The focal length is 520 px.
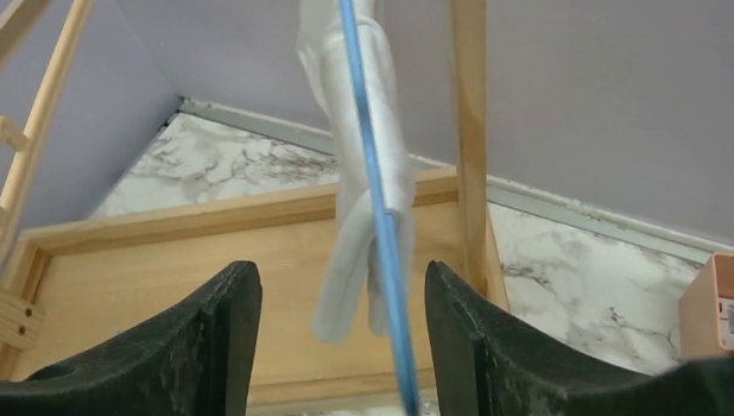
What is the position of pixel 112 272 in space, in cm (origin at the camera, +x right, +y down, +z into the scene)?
(-31.6, 8.0, 63.1)

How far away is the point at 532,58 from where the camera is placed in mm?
460

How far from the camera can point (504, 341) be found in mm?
86

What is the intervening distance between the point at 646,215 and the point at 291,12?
440mm

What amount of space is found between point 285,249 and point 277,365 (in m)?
0.139

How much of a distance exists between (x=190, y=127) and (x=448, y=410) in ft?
2.397

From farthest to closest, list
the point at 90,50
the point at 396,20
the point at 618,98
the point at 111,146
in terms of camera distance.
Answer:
the point at 111,146 > the point at 90,50 > the point at 396,20 > the point at 618,98

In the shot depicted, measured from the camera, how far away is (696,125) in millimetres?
432

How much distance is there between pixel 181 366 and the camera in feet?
0.279

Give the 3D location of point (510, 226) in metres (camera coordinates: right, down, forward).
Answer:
(0.160, 0.021, 0.578)

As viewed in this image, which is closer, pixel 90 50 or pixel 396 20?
pixel 396 20

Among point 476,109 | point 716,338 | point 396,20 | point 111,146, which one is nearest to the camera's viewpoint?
point 476,109

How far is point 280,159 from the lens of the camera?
0.698m

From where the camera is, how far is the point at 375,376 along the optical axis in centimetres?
45.6

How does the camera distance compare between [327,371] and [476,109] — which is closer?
[476,109]

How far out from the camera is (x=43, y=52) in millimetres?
632

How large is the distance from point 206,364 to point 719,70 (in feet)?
1.425

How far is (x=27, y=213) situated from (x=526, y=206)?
0.635 metres

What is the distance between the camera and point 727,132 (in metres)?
0.424

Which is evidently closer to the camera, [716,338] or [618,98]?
[716,338]

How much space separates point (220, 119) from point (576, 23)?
1.732 feet

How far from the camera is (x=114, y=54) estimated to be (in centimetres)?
72.0

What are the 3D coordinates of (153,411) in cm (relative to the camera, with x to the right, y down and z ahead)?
(-3.1, 3.0, 7.4)
